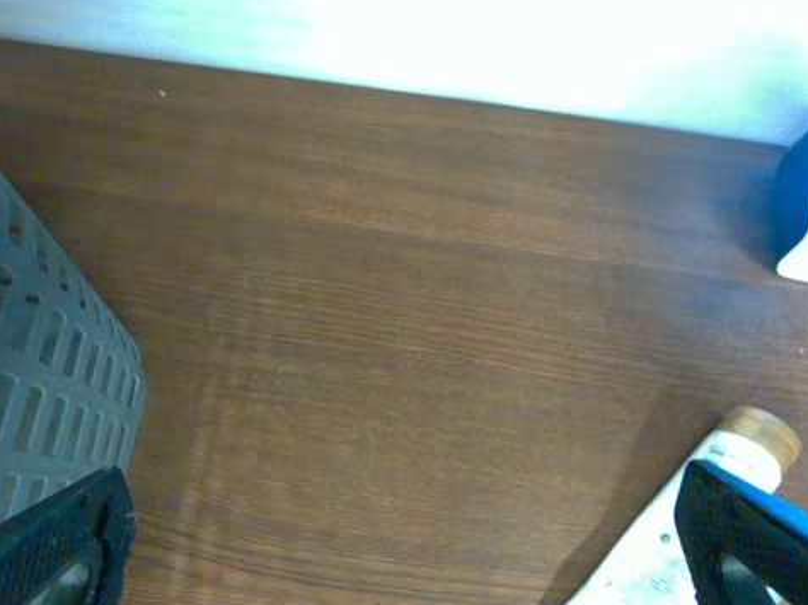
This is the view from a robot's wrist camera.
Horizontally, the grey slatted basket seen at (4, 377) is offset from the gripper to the left.
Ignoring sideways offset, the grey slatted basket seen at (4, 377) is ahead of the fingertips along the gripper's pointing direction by 11 cm.
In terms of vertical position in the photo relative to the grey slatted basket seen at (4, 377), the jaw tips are further down.
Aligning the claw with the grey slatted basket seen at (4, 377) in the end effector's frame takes 16 cm left and 5 cm down.
